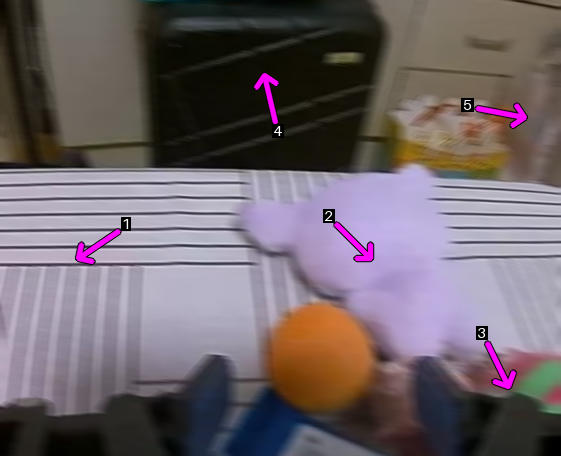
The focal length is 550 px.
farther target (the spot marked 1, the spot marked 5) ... the spot marked 5
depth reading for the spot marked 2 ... 8.9 in
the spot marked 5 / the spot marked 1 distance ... 40.8 in
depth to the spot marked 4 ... 29.7 in
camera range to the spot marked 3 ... 6.5 in
